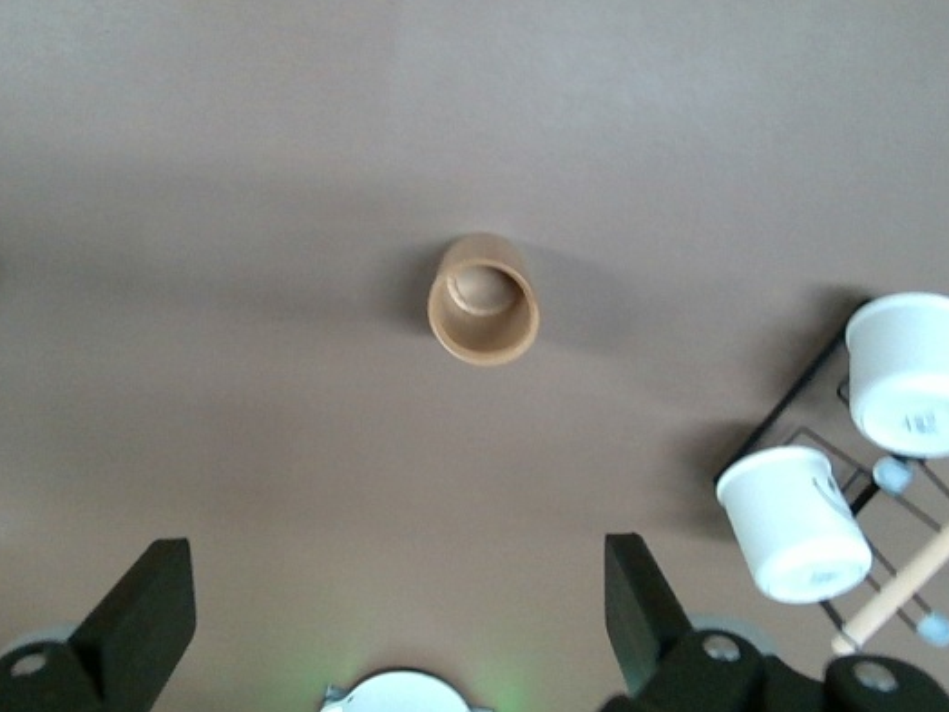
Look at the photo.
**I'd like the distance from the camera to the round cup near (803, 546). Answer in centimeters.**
Close to 50.5 cm.

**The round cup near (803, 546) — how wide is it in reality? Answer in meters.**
It's about 0.085 m across.

